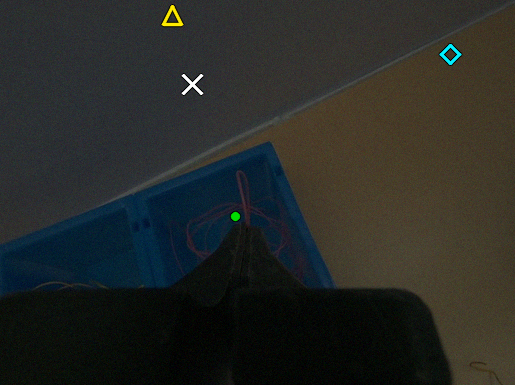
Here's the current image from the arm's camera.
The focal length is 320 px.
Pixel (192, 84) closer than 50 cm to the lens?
Yes
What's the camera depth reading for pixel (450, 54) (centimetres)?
49.0 cm
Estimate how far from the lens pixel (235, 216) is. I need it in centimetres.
41.5 cm
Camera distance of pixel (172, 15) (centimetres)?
27.3 cm
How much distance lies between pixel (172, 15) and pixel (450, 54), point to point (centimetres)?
44.0 cm
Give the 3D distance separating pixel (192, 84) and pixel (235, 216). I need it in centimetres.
17.1 cm
